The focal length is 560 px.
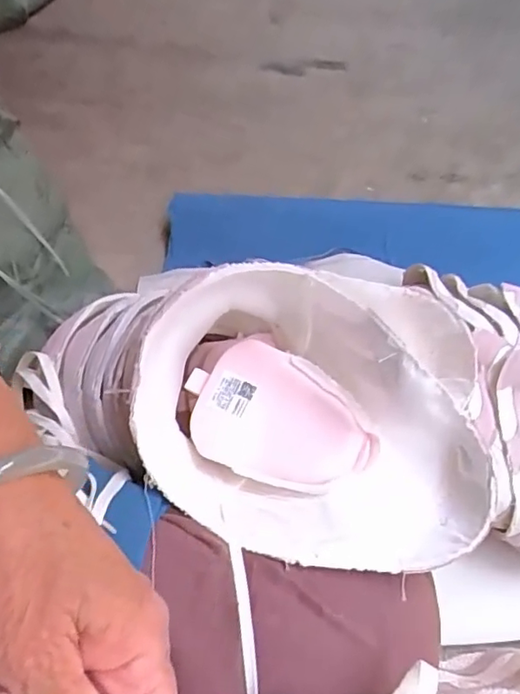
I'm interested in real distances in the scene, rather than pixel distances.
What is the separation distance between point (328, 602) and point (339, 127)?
104.4 centimetres

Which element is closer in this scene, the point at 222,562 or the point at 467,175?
the point at 222,562

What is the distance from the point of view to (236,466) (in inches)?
13.20

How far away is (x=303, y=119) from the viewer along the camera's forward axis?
1.196 meters

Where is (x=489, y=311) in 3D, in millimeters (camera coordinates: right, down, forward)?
(295, -46, 726)

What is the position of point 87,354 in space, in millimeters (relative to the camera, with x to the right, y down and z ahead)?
(-126, 6, 411)

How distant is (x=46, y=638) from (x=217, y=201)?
828 millimetres

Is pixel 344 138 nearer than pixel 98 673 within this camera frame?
No

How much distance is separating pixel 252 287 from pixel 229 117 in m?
1.015

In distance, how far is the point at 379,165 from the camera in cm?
113.5

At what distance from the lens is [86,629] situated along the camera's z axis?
0.629ft

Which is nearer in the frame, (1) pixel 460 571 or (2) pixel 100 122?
(1) pixel 460 571

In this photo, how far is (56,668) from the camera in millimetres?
181

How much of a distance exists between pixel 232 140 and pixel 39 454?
117.5cm

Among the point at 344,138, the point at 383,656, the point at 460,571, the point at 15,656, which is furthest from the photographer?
the point at 344,138

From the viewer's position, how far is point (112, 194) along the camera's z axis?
106.3cm

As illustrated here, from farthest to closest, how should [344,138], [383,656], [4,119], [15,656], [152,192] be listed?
[344,138] > [152,192] > [4,119] > [383,656] > [15,656]

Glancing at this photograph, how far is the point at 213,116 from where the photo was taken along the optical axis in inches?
50.16

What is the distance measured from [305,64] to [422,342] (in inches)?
41.88

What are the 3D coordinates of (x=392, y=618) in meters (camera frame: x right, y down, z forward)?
(0.066, 0.135, 0.281)

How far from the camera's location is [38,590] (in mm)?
185

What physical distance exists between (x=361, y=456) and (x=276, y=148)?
102.7 centimetres

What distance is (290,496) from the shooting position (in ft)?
1.098
